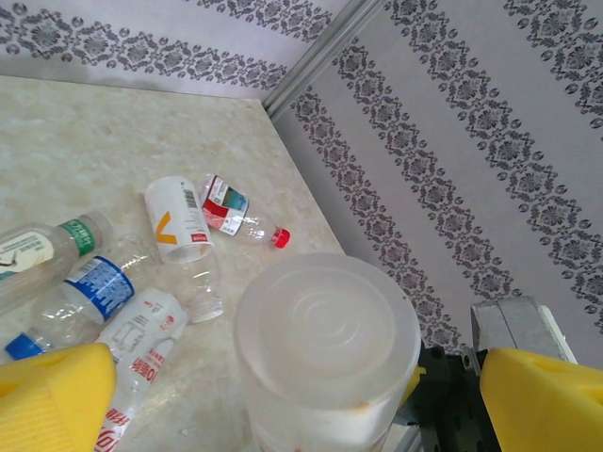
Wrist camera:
(1) How much more distant from the viewpoint is pixel [529, 195] than pixel [22, 333] in cm?
Solution: 24.4 centimetres
(2) How much more distant from the viewpoint is pixel [231, 115] than pixel [502, 61] in cm?
Solution: 16.6 centimetres
(3) How much more distant from the viewpoint is pixel [359, 56] than pixel [101, 381] in cm?
Solution: 61.0 centimetres
(4) Tell me how far into the scene the red-capped bottle at [240, 215] sits, measured from the camera. Give it in cm.
Solution: 55.6 centimetres
(5) Judge whether pixel [78, 120] lies more than 40 centimetres away from the camera. (Y/N)
Solution: Y
(6) For the log: distance between the red-capped bottle at [240, 215] and pixel [22, 333] in cm?
Solution: 30.3 centimetres
(7) how far is it pixel [78, 120] to pixel [231, 115]
Give it in cm.
Solution: 29.3 centimetres
